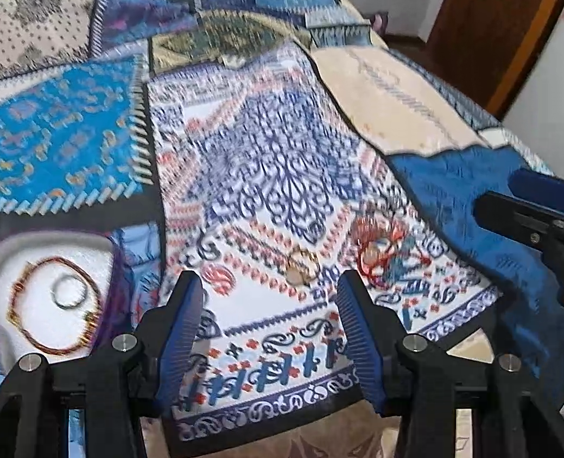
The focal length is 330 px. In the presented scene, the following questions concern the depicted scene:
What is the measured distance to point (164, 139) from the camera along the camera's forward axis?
0.856 feet

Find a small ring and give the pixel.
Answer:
(70, 291)

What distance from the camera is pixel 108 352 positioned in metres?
0.072

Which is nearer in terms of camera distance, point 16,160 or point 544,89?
point 16,160

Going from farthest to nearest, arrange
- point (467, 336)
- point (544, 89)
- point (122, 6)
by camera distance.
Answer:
point (544, 89) → point (122, 6) → point (467, 336)

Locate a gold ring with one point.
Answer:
[304,266]

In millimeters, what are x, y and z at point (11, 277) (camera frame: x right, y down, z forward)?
(-161, 34, 150)

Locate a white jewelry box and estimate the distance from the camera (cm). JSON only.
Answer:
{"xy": [45, 307], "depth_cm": 14.7}

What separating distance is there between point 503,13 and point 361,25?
147.4 cm

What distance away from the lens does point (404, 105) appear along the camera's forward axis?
0.314m

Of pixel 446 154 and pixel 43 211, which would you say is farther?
pixel 446 154

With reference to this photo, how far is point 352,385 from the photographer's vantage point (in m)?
0.126

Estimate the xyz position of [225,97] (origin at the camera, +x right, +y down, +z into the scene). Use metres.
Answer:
(-0.050, -0.117, 0.279)

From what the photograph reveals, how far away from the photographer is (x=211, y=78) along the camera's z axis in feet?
0.980

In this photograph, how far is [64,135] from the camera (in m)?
0.240

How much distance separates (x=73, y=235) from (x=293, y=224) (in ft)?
0.422

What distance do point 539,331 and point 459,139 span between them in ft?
0.701

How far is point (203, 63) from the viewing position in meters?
0.314

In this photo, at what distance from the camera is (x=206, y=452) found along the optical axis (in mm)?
105
